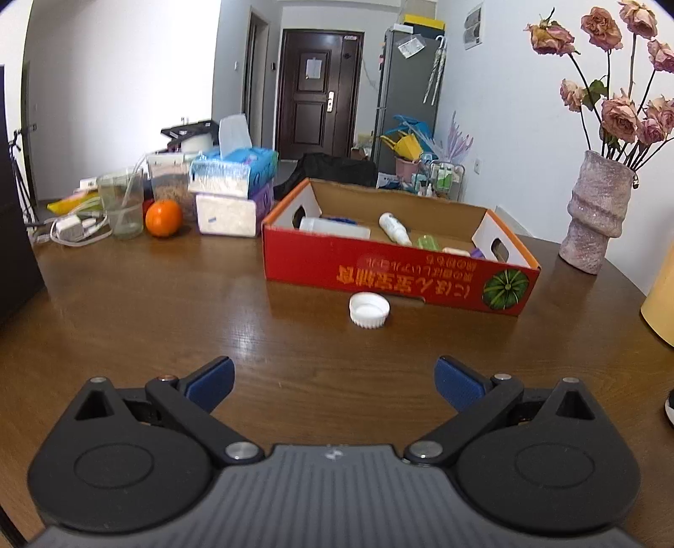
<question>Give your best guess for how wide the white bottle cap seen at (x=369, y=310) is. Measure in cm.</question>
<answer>4.1 centimetres</answer>
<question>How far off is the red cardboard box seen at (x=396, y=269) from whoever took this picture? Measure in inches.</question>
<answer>13.4 inches</answer>
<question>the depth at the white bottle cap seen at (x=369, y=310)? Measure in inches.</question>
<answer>12.5 inches</answer>
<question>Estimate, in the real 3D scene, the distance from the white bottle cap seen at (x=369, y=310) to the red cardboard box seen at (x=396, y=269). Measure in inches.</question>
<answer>2.2 inches</answer>
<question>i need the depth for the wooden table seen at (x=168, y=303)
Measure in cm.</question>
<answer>31.4 centimetres</answer>
